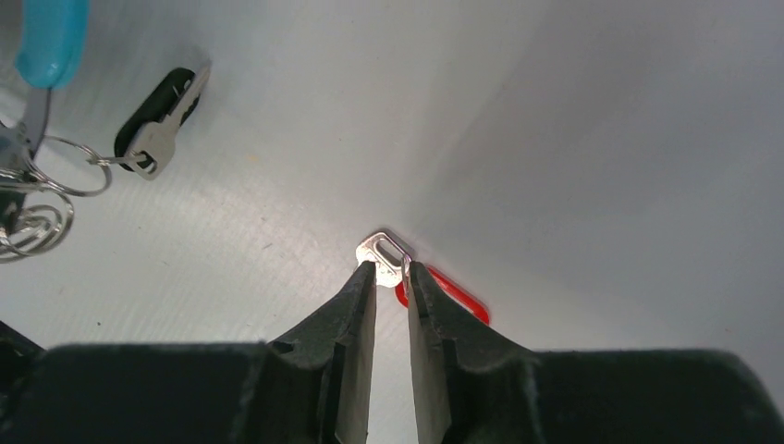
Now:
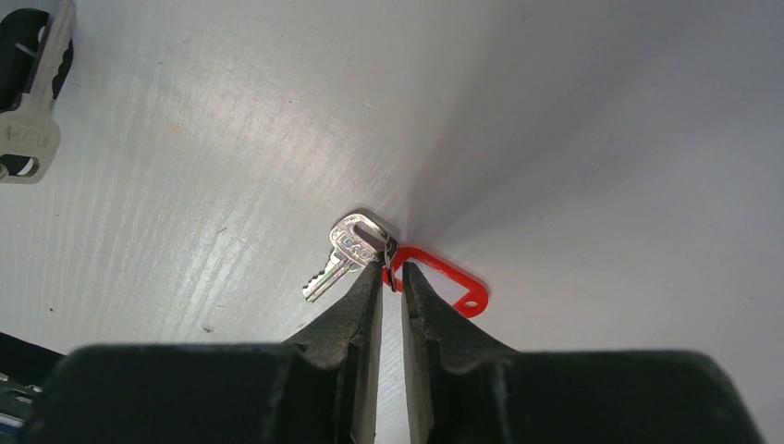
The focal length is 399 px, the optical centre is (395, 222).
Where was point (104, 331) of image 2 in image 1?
hidden
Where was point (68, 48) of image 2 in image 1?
[198, 97]
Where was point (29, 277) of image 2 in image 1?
[93, 287]
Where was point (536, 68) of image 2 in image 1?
[515, 120]
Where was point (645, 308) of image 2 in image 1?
[632, 338]
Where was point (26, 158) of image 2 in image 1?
[151, 160]
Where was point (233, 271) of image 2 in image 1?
[269, 286]
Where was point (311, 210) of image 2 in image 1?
[343, 229]
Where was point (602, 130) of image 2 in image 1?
[568, 167]
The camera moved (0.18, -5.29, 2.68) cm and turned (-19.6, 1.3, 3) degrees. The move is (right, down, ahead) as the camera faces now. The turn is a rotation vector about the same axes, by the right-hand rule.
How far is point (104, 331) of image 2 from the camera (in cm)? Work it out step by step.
In image 1: hidden, so can't triangulate
Depth ≈ 19.6 cm
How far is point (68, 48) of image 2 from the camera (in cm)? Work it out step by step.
In image 1: (198, 97)
Lens distortion: small
Corrected for the turn = (198, 97) rotated by (19.6, -1.3, -3) degrees = (136, -67)
Disparity in y = -67 − 48 = -115 px
Pixels from centre = -67 − 222 = -289 px
Depth = (focal length × move down − pixels from centre × move ahead) ÷ disparity = (399 × (-5.29) − (-289) × 2.68) ÷ (-115) = (-2110.71 − (-774.52)) ÷ (-115) = -1336.19 ÷ (-115) = 11.6 cm
